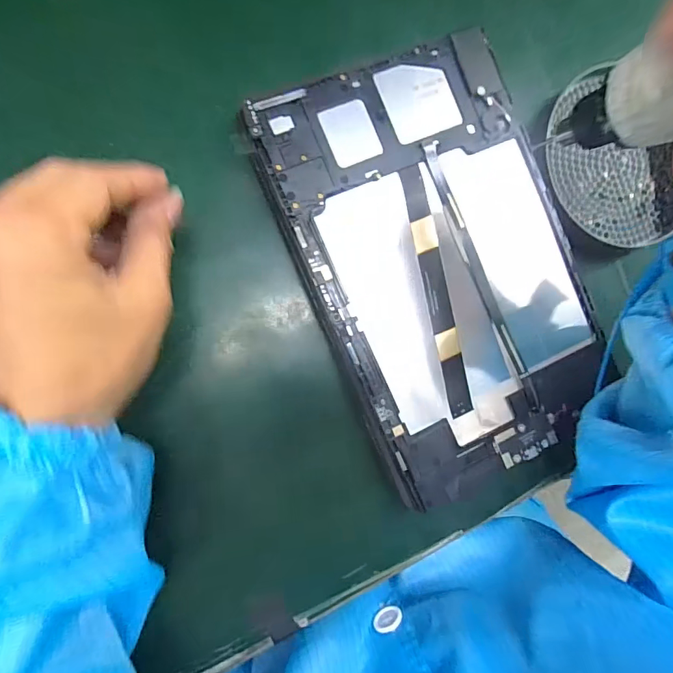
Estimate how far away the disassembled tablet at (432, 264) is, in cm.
25.4
